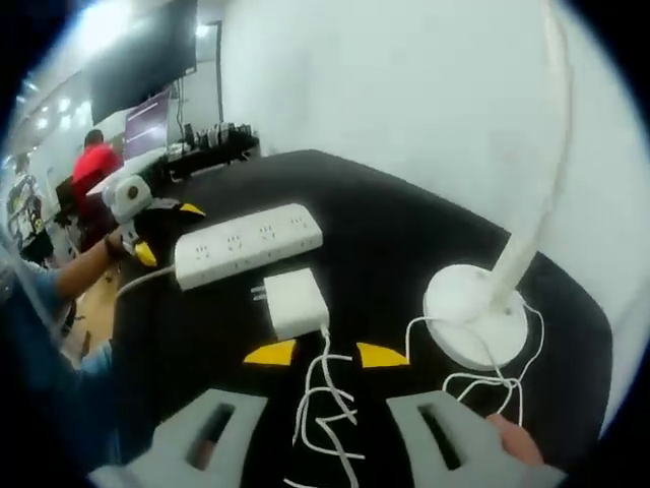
Question: Distance, point x=311, y=76 to the strip near x=247, y=242?
A. 0.755 m
B. 3.188 m
C. 1.552 m
Answer: A. 0.755 m

Question: Distance, point x=250, y=341 to the white lamp plug near x=298, y=300?
A. 0.063 m
B. 0.106 m
Answer: A. 0.063 m

Question: Distance, point x=281, y=226 to point x=378, y=371?
A. 0.068 m
B. 0.237 m
C. 0.127 m
D. 0.442 m
Answer: B. 0.237 m

Question: Distance, point x=173, y=283 to point x=257, y=102?
A. 2.130 m
B. 1.316 m
C. 0.813 m
Answer: B. 1.316 m

Question: Does the strip near x=247, y=242 appear deeper in the image than the white lamp plug near x=298, y=300?
A. No
B. Yes
Answer: B. Yes

Question: Distance of point x=183, y=341 from the lens?
A. 0.021 m
B. 0.086 m
C. 0.172 m
D. 0.043 m
Answer: C. 0.172 m

Question: For point x=378, y=371 and point x=281, y=226, which is farther from the camera?
A. point x=378, y=371
B. point x=281, y=226
Answer: B. point x=281, y=226

